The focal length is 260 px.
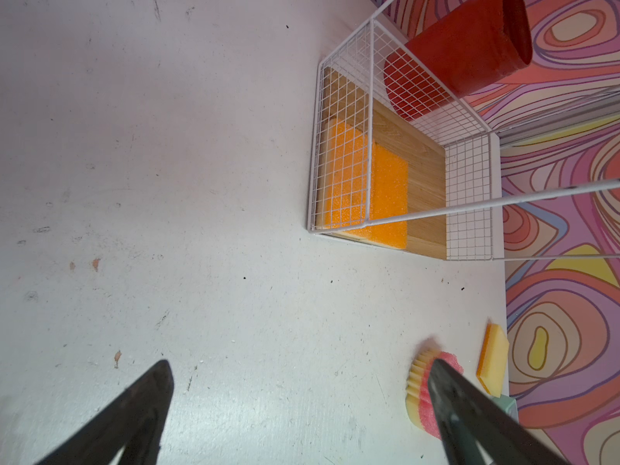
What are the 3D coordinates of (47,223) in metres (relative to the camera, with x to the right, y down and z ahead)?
(-0.169, -0.005, 0.160)

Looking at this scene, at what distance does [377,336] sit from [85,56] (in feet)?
1.284

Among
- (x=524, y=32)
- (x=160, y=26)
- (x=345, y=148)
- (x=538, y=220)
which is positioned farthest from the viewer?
(x=538, y=220)

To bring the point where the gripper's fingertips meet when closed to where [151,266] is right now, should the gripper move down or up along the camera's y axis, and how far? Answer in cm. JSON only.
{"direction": "up", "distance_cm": 2.5}

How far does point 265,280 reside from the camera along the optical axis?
25.4 centimetres

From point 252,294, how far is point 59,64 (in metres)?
0.213

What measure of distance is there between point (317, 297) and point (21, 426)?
9.17 inches

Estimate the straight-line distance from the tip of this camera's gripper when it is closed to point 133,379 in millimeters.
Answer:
160

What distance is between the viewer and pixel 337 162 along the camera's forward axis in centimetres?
28.3

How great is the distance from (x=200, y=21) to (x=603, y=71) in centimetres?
77.6

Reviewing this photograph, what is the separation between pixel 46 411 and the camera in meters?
0.155

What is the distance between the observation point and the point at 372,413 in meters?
0.336

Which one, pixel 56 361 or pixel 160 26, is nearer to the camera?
pixel 56 361

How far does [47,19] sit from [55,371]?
0.217 meters

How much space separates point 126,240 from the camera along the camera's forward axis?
18.6 cm

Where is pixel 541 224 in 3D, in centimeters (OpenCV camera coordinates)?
(57.9, -1.9, 67.5)

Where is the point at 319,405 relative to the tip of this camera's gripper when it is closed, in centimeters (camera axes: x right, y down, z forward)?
(1.5, 12.6, 19.0)

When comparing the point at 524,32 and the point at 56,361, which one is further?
the point at 524,32

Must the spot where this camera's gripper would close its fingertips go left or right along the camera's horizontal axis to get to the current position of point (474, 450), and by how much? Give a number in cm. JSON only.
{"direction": "right", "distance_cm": 5.4}

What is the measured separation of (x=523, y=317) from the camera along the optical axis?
0.672 meters

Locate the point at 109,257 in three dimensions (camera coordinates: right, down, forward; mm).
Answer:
(-143, 16, 179)

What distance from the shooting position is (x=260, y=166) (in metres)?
0.259

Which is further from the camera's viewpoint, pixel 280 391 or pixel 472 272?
pixel 472 272

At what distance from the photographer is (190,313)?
0.210 meters

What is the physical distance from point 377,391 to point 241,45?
41.0 cm

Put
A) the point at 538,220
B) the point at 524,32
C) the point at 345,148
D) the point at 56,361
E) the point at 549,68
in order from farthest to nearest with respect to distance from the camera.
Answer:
the point at 538,220
the point at 549,68
the point at 524,32
the point at 345,148
the point at 56,361

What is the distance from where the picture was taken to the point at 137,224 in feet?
0.625
